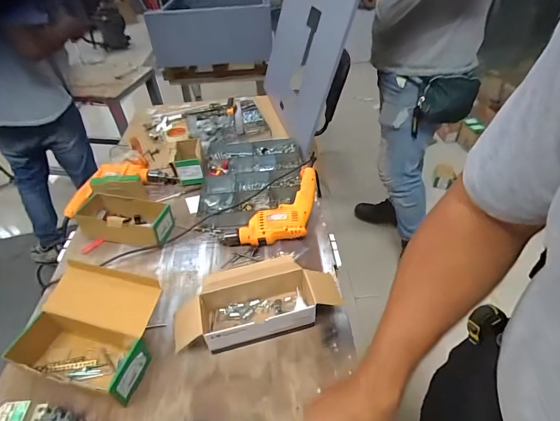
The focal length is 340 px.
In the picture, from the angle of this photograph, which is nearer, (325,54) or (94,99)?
(325,54)

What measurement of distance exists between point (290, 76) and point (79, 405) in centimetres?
122.7

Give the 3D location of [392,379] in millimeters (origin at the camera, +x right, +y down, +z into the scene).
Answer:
(115, 173, 343)

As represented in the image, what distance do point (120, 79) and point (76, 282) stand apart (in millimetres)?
1370

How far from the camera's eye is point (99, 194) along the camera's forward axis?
941mm

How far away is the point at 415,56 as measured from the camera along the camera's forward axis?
1076mm

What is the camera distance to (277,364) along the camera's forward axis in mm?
650

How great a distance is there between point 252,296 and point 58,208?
1.975 m

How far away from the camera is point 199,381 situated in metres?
0.628

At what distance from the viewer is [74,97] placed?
1558mm

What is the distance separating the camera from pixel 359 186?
1.737m

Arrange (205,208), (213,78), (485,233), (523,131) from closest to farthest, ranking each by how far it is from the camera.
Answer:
(523,131) → (485,233) → (205,208) → (213,78)

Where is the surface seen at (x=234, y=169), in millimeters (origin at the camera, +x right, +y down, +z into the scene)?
(-153, -139, 1130)

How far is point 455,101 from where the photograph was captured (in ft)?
3.566

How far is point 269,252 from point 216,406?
0.363 metres

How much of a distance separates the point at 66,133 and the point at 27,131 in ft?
0.471

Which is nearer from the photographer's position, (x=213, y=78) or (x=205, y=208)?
(x=205, y=208)

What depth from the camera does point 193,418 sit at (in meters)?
0.586

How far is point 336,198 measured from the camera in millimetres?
1767

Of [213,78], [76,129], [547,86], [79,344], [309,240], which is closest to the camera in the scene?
[547,86]

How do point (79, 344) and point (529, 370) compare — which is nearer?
point (529, 370)

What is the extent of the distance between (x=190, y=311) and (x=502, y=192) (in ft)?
1.882

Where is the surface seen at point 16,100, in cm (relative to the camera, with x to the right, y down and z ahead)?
(-93.3, -39.1, 119.0)
